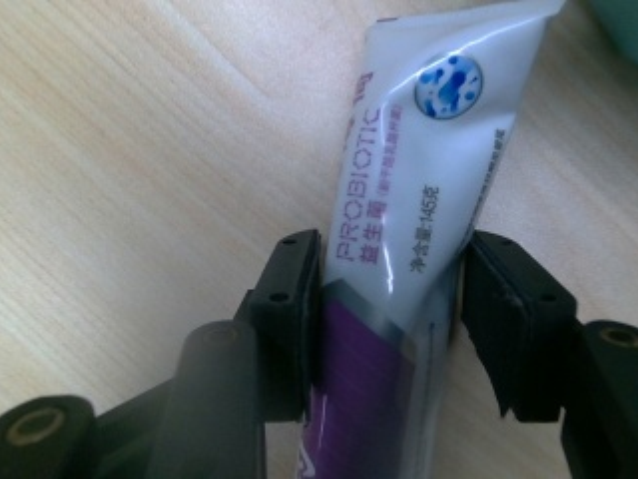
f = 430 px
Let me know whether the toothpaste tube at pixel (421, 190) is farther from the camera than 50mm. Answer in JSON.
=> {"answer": true}
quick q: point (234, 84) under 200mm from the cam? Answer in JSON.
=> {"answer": true}
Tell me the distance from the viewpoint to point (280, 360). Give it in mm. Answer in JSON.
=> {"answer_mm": 72}
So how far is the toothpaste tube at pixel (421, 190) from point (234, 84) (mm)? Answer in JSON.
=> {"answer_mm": 60}
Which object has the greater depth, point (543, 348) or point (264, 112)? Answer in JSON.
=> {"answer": "point (264, 112)"}
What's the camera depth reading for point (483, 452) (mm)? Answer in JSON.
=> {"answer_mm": 117}
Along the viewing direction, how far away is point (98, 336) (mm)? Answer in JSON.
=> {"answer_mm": 122}
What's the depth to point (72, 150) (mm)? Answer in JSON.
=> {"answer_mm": 116}
